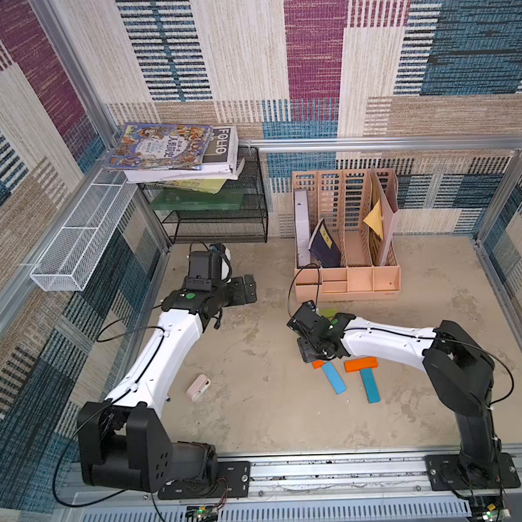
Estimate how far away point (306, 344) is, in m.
0.82
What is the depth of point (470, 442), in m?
0.61
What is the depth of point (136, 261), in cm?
108.4
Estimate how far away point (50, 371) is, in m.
0.72
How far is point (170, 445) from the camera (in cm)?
46.6
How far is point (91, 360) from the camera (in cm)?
85.3
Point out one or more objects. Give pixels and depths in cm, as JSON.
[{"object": "teal building block", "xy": [372, 392], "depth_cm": 87.6}, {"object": "white binder in organizer", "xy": [301, 195], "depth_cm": 106.5}, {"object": "pink eraser box", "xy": [195, 392], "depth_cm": 85.5}, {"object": "yellow paper envelope", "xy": [373, 219], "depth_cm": 92.5}, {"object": "dark navy notebook", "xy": [322, 245], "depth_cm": 106.6}, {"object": "pink folder in organizer", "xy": [386, 181], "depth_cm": 108.6}]
